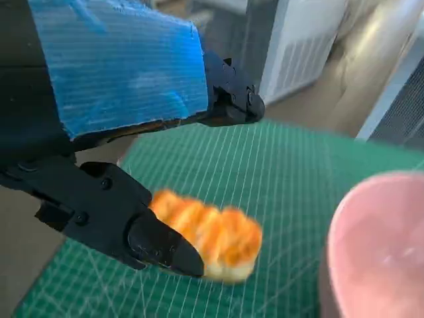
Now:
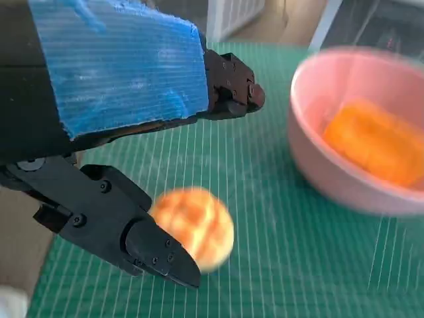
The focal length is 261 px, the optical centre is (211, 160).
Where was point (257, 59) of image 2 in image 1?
[299, 148]
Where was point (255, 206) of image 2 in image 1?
out of view
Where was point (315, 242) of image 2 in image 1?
out of view
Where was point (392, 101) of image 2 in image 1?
out of view
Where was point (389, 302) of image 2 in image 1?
out of view
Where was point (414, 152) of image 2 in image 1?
out of view
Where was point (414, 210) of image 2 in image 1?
out of view
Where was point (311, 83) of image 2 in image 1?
[363, 211]
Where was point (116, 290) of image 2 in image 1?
out of view
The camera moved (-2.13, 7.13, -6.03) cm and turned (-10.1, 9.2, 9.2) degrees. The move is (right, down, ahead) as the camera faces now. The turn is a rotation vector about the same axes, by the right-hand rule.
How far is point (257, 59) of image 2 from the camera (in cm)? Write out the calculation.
Same point in image 1: (299, 148)
Lens distortion: small
Without the rotation = (299, 148) rotated by (10.1, -9.2, -9.2) degrees = (250, 92)
Disparity in y = 92 - 59 = 33 px
Pixels from centre = 92 - 160 = -68 px
Depth = (focal length × move down - pixels from centre × move ahead) / disparity = (261 × 7.13 - (-68) × (-6.03)) / 33 = (1860.93 - 410.04) / 33 = 1450.89 / 33 = 44.0 cm
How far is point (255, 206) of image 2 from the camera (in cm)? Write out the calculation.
Same point in image 1: out of view, so can't triangulate
Depth ≈ 27.8 cm
